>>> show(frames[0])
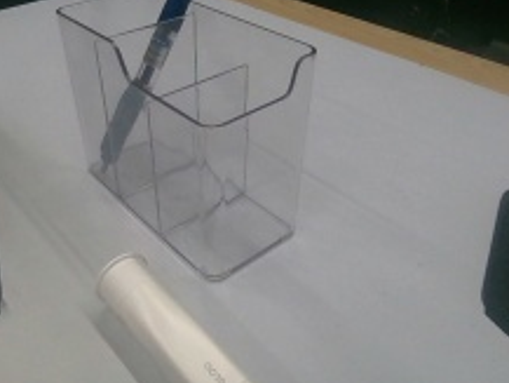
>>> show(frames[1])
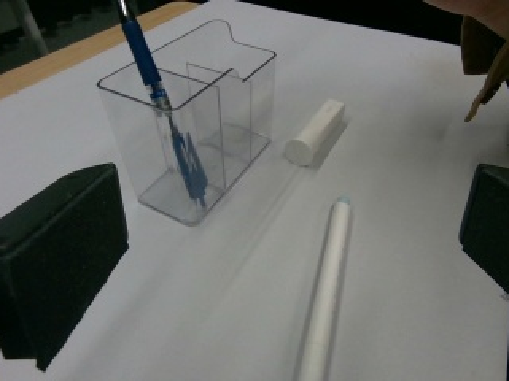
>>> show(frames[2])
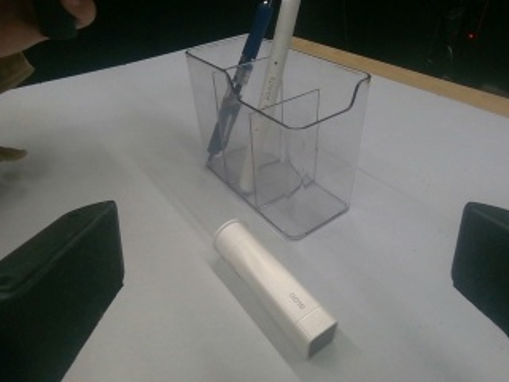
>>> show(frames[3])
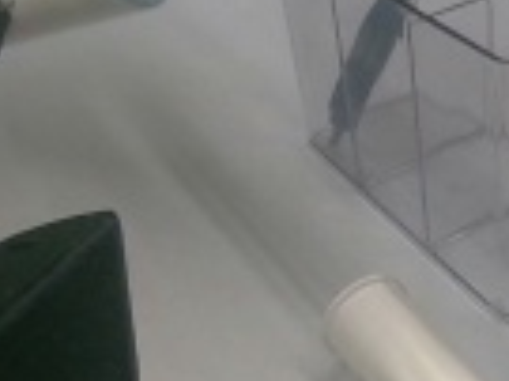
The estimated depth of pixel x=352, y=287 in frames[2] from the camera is 20.7 centimeters.
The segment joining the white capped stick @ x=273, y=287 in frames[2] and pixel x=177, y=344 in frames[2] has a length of 5.9 centimeters.
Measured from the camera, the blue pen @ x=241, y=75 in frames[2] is 24.5 centimeters away.
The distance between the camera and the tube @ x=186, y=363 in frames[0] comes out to 18.6 centimeters.
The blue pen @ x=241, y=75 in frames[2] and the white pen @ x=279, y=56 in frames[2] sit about 3.1 centimeters from each other.
